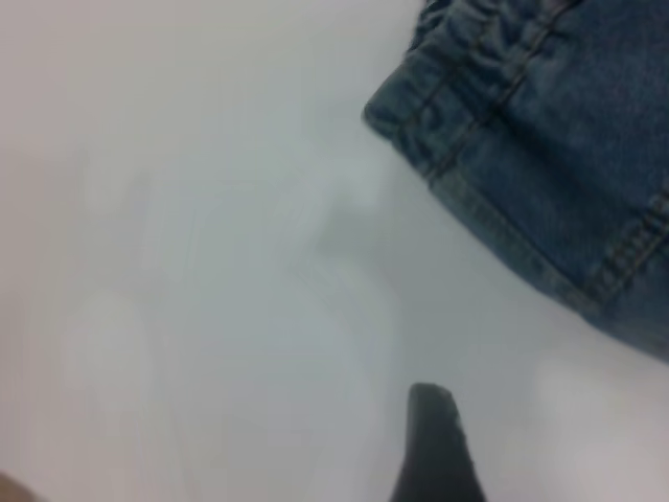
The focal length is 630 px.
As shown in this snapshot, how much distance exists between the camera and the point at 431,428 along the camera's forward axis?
4.08 inches

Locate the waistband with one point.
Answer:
[469,52]

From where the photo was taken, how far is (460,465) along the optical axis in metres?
0.093
